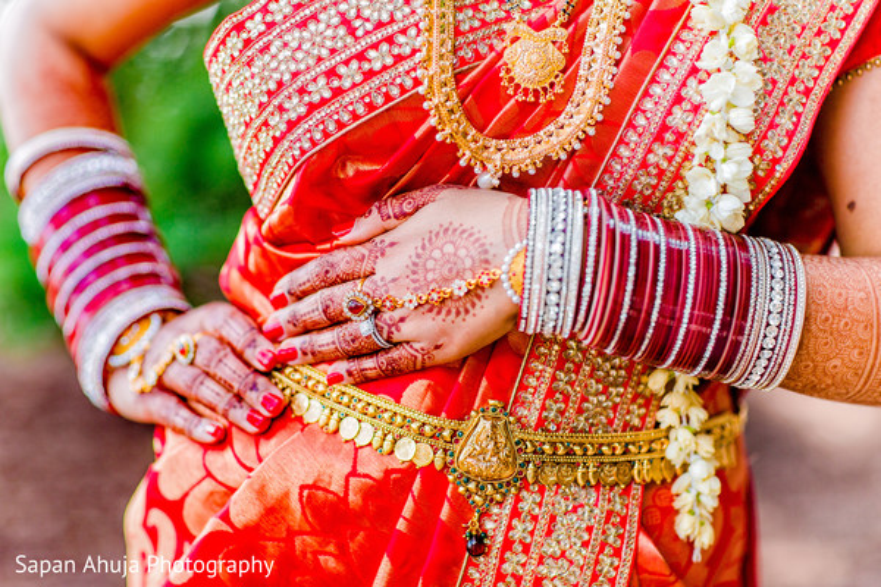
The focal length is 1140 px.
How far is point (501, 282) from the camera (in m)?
0.540
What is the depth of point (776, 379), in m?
0.541
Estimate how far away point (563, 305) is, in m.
0.528
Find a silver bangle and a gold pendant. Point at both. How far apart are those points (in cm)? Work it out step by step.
Silver bangle: pixel (752, 313), depth ≈ 52.9 cm
Gold pendant: pixel (533, 62), depth ≈ 55.2 cm
Offset across the image ≈ 15.7 cm
Depth offset = 55.2 − 52.9 = 2.3 cm
Distance = √(offset across the image² + depth offset²) = √(15.7² + 2.3²) = 15.9 cm
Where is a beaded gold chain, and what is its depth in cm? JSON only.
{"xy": [486, 445], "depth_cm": 56.1}
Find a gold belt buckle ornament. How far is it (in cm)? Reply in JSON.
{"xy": [485, 467], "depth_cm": 56.0}
